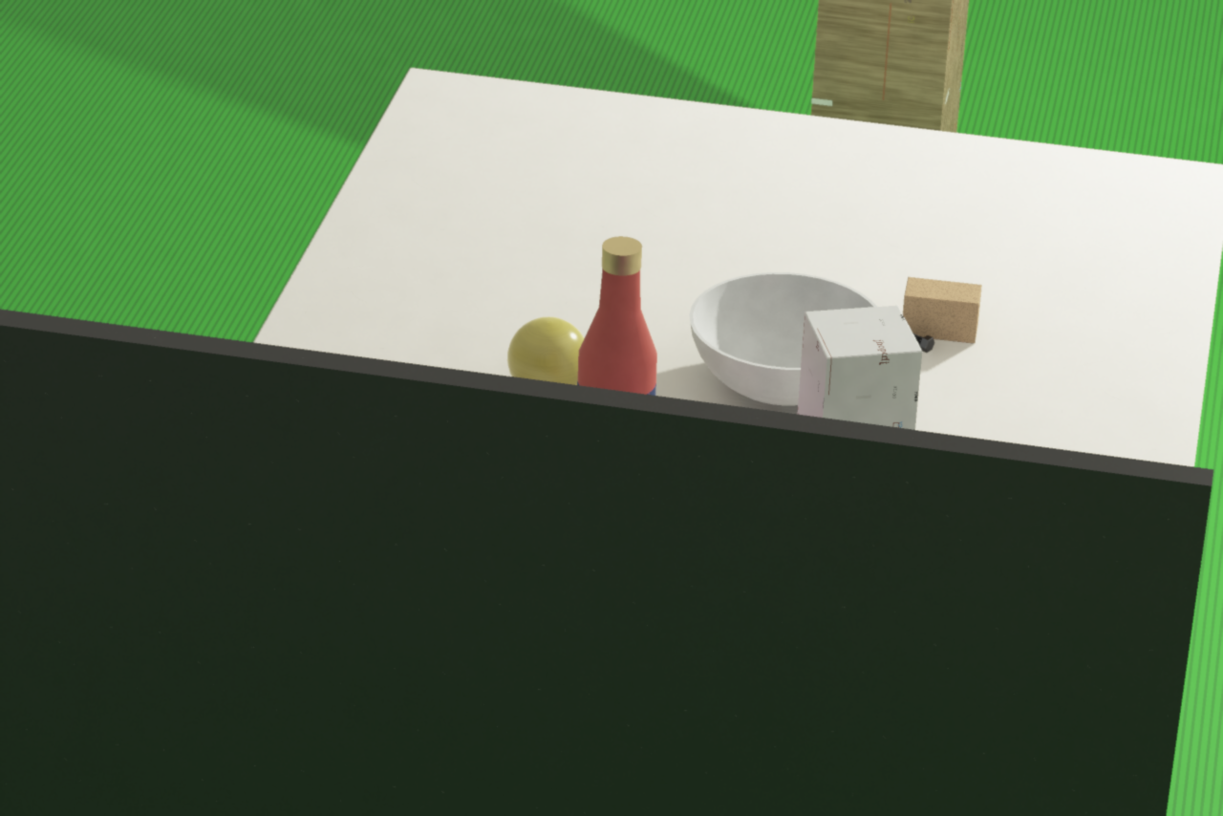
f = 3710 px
From the viewpoint of this photo, the bolt at (925, 342) is 3.09 m away.
Point (956, 302) lies at roughly 3.10 m from the camera.
The camera is separated from the box at (942, 309) by 3.10 m.
From where the picture was taken, the ball at (546, 351) is about 2.97 m away.
Point (593, 275) lies at roughly 3.19 m from the camera.
